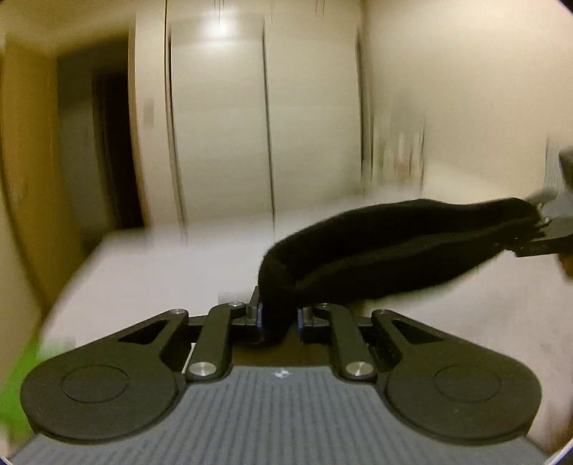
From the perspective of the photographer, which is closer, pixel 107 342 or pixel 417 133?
pixel 107 342

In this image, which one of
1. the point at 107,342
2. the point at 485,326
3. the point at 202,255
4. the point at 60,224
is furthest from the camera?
the point at 60,224

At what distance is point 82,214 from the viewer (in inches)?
99.74

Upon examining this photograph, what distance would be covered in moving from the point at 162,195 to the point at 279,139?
1.050 m

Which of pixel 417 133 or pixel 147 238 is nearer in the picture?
pixel 147 238

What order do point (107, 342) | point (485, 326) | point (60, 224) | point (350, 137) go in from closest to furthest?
point (107, 342) < point (485, 326) < point (60, 224) < point (350, 137)

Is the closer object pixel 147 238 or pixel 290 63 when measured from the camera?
pixel 147 238

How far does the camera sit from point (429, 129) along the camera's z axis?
1624mm

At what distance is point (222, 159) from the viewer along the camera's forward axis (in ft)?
6.604

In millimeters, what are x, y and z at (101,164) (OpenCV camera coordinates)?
(-2169, -769, 2505)

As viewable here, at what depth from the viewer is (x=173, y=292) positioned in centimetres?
77.7

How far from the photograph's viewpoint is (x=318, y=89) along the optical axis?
2.004 meters

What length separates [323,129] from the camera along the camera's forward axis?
214.6 cm

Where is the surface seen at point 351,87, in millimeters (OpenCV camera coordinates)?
(577, -1267, 2072)

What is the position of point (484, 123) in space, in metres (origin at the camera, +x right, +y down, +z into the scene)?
(1.188, -0.642, 1.179)

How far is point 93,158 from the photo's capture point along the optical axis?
94.81 inches

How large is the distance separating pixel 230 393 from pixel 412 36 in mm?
2322

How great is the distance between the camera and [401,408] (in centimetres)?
4.5

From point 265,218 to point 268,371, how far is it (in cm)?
223.0

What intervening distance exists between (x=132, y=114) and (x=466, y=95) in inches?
92.57

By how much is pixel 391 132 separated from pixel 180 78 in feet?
5.776

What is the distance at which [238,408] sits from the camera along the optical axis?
48mm

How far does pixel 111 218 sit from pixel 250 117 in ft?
6.842
